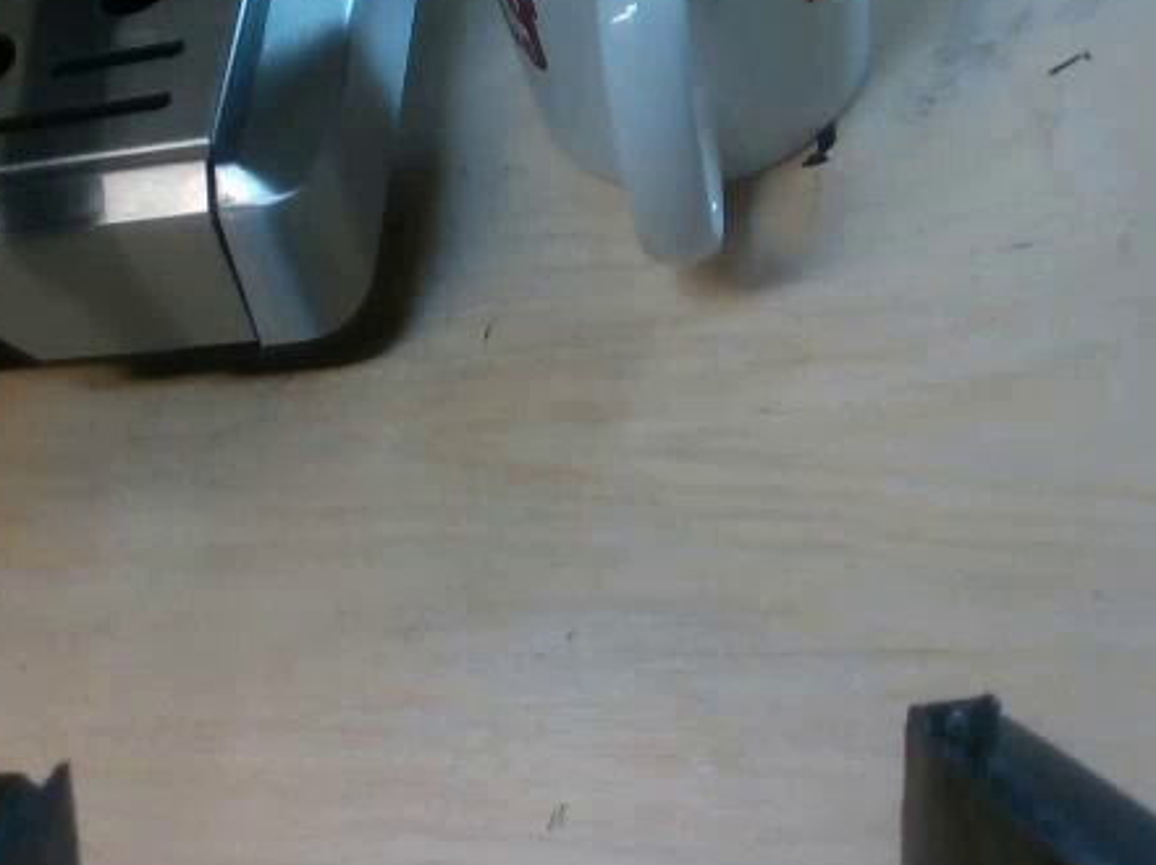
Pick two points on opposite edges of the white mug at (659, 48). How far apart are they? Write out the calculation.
Physical size ~ 7.8 cm
Edges: (520, 48), (868, 48)
Size in pixels = 868 - 520 = 348 px
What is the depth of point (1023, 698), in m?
0.286
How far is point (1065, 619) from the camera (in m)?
0.291
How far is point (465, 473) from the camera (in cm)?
34.6
